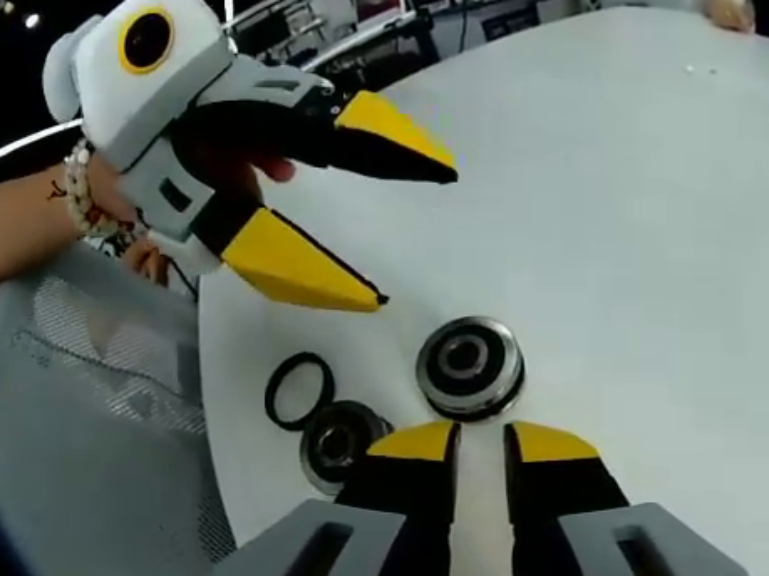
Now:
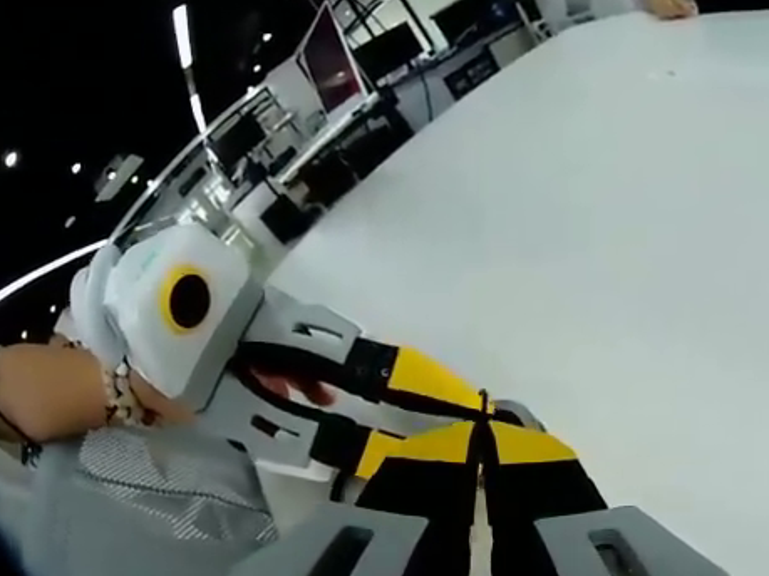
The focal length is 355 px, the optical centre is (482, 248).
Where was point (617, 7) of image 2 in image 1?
[675, 2]
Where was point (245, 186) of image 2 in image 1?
hidden
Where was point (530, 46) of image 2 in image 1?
[577, 12]
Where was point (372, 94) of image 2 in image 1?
[410, 12]
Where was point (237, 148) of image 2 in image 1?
[258, 42]
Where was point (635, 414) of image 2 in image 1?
[599, 376]
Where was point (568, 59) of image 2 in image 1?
[613, 33]
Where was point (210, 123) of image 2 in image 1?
[238, 13]
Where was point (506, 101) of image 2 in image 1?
[541, 53]
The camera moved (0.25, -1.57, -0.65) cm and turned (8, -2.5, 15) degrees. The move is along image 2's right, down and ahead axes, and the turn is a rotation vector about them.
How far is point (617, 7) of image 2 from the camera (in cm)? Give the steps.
In image 1: (675, 2)
Lens distortion: too large to triangulate
Depth by eye ≈ 168.7 cm
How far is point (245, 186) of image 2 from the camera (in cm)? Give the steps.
In image 1: hidden, so can't triangulate
Depth by eye ≈ 296.5 cm
